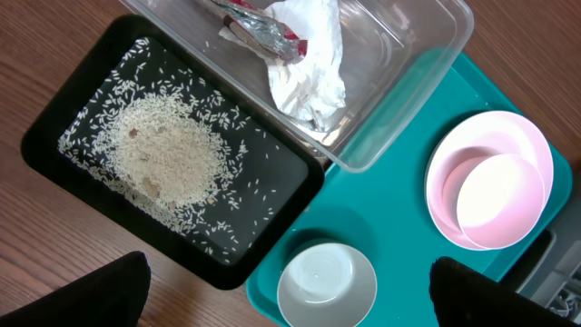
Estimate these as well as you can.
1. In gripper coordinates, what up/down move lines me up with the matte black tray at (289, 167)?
down: 9.2 centimeters
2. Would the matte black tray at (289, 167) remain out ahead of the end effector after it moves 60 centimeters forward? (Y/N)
N
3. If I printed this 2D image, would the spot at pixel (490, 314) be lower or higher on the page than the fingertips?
lower
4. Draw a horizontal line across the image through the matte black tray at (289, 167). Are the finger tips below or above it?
below
